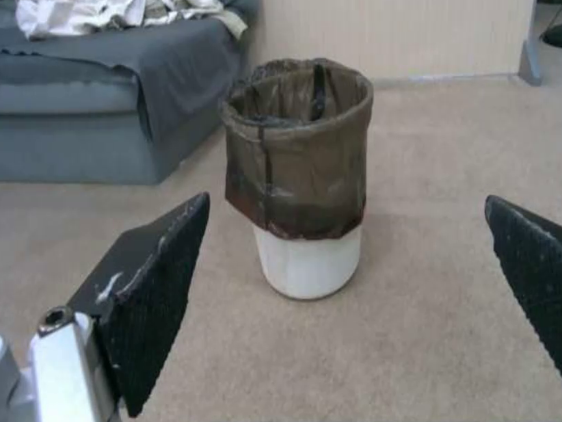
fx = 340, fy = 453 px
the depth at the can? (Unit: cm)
47.1 centimeters
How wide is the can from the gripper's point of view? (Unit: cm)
23.1 centimeters
